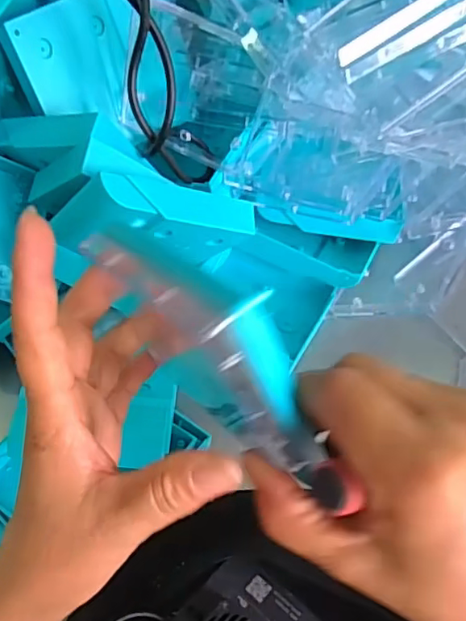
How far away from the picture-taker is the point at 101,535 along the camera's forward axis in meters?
0.18

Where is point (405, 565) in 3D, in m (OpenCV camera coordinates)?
(0.054, 0.082, 0.170)

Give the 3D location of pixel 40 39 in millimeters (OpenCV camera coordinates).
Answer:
(-132, -177, 374)

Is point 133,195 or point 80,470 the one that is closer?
point 80,470

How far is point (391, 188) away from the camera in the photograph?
1.428 ft

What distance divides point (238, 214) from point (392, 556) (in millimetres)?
257

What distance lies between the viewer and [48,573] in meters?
0.19

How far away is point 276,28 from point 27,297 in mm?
346

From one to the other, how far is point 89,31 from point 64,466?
323 mm

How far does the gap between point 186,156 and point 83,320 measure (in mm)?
224

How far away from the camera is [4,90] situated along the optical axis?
16.34 inches

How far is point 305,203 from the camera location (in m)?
0.46

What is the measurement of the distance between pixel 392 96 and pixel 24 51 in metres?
0.26

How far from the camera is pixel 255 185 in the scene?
1.469 ft

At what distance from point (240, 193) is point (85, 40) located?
0.499 feet

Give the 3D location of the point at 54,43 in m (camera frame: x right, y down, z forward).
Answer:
(-0.124, -0.177, 0.380)

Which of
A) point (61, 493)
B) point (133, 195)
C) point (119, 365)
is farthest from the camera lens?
point (133, 195)

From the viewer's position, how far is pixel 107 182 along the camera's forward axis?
1.037ft

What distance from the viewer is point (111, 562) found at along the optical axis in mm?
189

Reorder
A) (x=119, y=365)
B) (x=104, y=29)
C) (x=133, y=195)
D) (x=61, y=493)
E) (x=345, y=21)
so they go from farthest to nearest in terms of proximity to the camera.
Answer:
(x=345, y=21)
(x=104, y=29)
(x=133, y=195)
(x=119, y=365)
(x=61, y=493)

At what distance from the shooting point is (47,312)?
190 millimetres

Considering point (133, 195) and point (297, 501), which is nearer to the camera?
point (297, 501)
